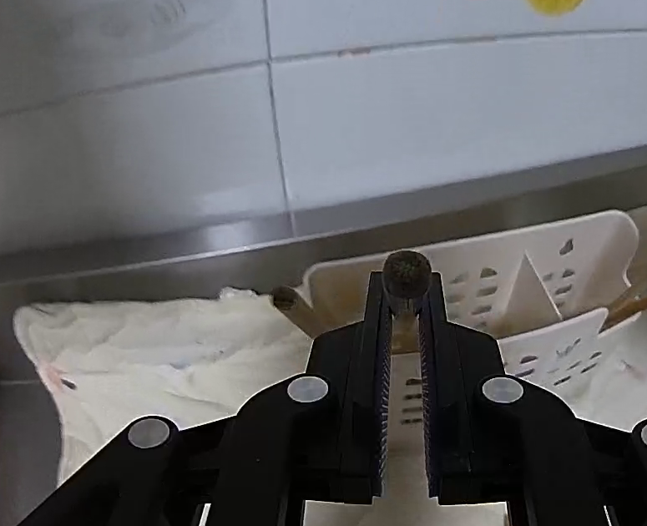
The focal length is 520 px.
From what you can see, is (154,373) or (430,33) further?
(154,373)

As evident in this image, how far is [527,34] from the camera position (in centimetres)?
27.3

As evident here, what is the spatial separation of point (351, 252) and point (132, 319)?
152 millimetres

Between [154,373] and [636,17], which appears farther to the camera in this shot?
[154,373]

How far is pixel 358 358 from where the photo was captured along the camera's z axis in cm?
9.7

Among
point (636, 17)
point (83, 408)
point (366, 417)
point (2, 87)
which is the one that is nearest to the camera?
point (366, 417)

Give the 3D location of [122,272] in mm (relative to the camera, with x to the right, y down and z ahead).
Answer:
(-130, 11, 317)

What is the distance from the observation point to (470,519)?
0.301 m

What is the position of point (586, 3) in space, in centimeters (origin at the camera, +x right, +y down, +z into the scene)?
(16.3, -15.9, 26.1)

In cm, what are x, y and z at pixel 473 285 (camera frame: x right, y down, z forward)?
(8.9, 1.5, 29.9)

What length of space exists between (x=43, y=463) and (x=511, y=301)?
0.371 meters

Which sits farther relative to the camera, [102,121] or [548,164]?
[548,164]

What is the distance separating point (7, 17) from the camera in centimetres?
21.0

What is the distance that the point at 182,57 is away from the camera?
0.819 ft

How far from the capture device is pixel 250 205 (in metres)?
0.334

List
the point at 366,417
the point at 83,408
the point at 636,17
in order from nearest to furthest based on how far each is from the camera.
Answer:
the point at 366,417, the point at 636,17, the point at 83,408

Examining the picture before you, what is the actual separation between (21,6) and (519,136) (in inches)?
12.88

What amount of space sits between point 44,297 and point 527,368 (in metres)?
0.308

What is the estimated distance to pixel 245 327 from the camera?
1.110 feet

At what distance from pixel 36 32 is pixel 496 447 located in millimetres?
271

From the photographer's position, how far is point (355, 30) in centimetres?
25.6

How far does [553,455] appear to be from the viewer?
67 millimetres

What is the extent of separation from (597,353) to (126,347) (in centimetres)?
30.8
